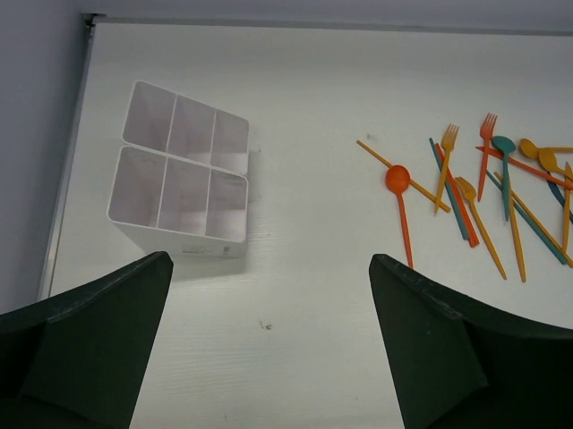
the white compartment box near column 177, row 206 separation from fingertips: 36.6cm
